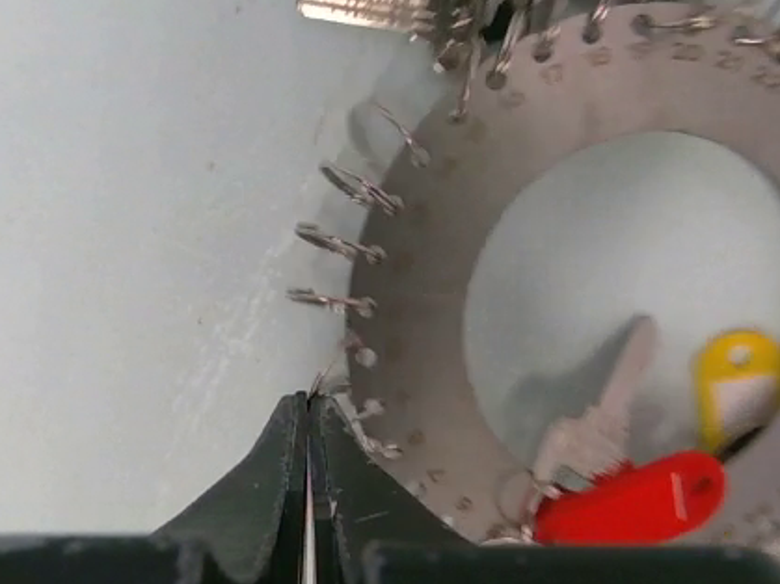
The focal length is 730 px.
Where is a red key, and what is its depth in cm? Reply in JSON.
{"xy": [656, 501], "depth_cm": 17.3}
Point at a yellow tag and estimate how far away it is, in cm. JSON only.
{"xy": [743, 369], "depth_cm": 18.2}
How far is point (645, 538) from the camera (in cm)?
17.4
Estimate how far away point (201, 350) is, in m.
0.20
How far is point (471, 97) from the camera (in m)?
0.17
